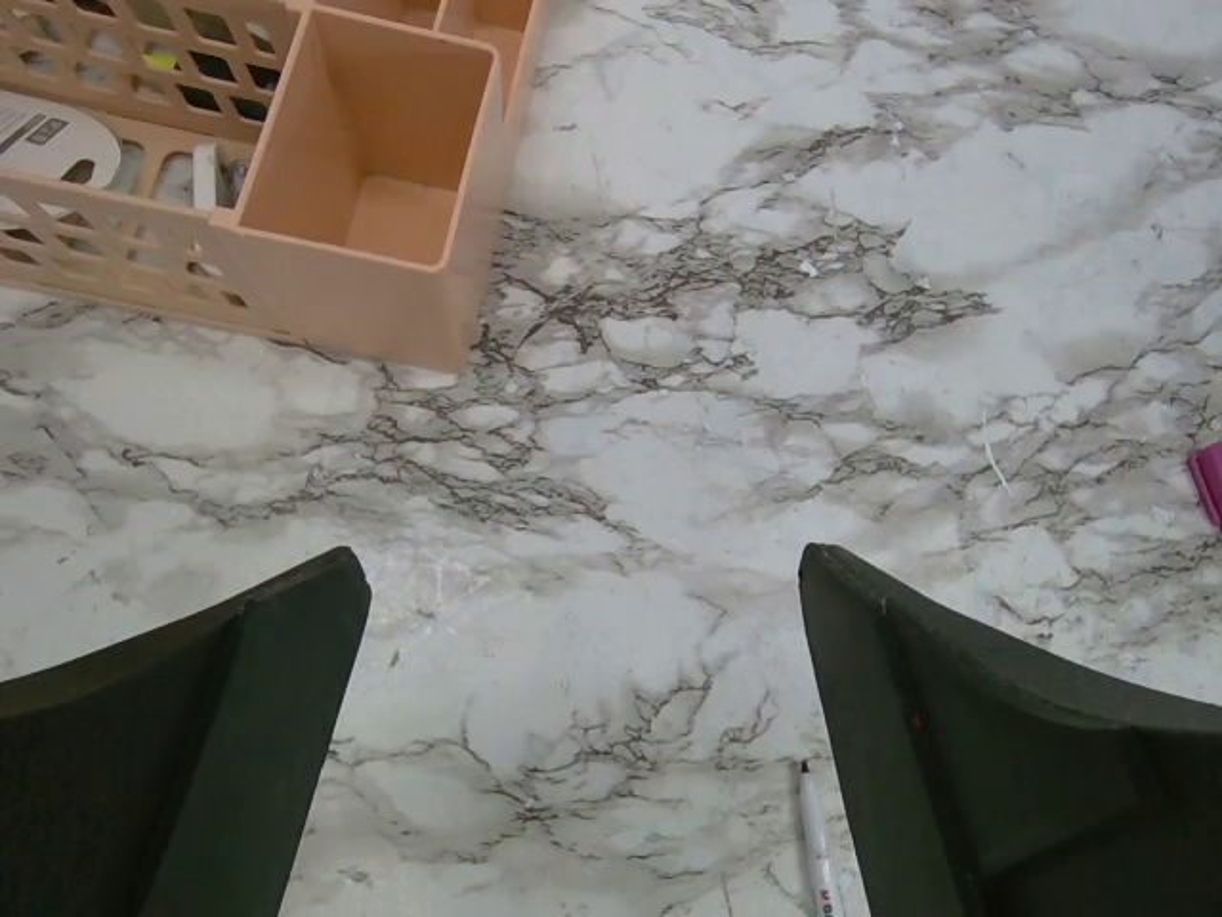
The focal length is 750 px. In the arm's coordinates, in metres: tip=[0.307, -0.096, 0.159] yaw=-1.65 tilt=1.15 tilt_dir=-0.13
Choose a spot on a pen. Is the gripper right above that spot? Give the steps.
Pen: pixel (821, 860)
Where the gripper would land: (553, 617)
Error right in the picture ≈ 0.100 m
Error up in the picture ≈ -0.089 m
Picture right, in the arm's axes = (cos(yaw), sin(yaw)) = (cos(-1.65), sin(-1.65)) = (-0.079, -0.997)
Picture up, in the arm's axes = (-sin(yaw), cos(yaw)) = (0.997, -0.079)
Move = error right × picture right + error up × picture up = 0.100 × (-0.079, -0.997) + (-0.089) × (0.997, -0.079) = (-0.097, -0.093) m
New position = tip + move = (0.307, -0.096) + (-0.097, -0.093) = (0.210, -0.189) m
Distance to move = √((-0.097)² + (-0.093)²) = 0.134 m
Lined up (within 0.02 m)? 0.134 ≥ 0.02, so no
